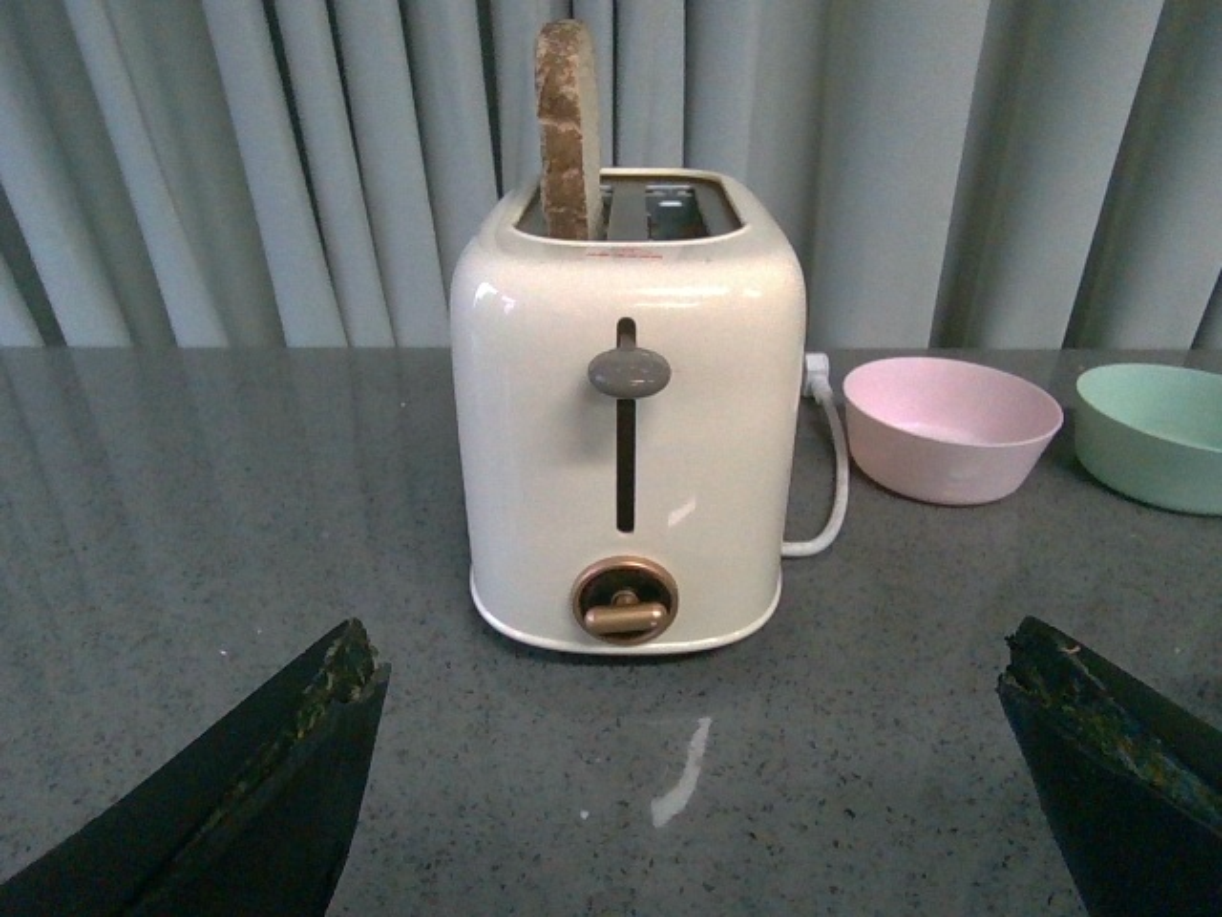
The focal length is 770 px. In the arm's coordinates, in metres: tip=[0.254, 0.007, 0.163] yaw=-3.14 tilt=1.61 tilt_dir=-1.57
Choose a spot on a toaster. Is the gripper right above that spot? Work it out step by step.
Toaster: pixel (631, 362)
Where the gripper would land: below the picture
Error right in the picture: about -0.003 m
Error up in the picture: about 0.124 m
Picture right, in the arm's axes = (cos(yaw), sin(yaw)) = (cos(-3.14), sin(-3.14)) = (-1.000, -0.002)
Picture up, in the arm's axes = (-sin(yaw), cos(yaw)) = (0.002, -1.000)
Move = error right * picture right + error up * picture up = -0.003 * (-1.000, -0.002) + 0.124 * (0.002, -1.000) = (0.003, -0.124) m
Goal = tip + move = (0.254, 0.007) + (0.003, -0.124) = (0.257, -0.117) m
Length of the move = sqrt(0.003^2 + (-0.124)^2) = 0.124 m
Lined up (within 0.02 m)? 0.124 >= 0.02, so no
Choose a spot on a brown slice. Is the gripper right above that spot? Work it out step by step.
Brown slice: pixel (566, 86)
Where the gripper would land: below the picture
Error right in the picture: about -0.026 m
Error up in the picture: about 0.231 m
Picture right, in the arm's axes = (cos(yaw), sin(yaw)) = (cos(-3.14), sin(-3.14)) = (-1.000, -0.002)
Picture up, in the arm's axes = (-sin(yaw), cos(yaw)) = (0.002, -1.000)
Move = error right * picture right + error up * picture up = -0.026 * (-1.000, -0.002) + 0.231 * (0.002, -1.000) = (0.026, -0.231) m
Goal = tip + move = (0.254, 0.007) + (0.026, -0.231) = (0.280, -0.224) m
Length of the move = sqrt(0.026^2 + (-0.231)^2) = 0.232 m
Lined up (within 0.02 m)? 0.232 >= 0.02, so no
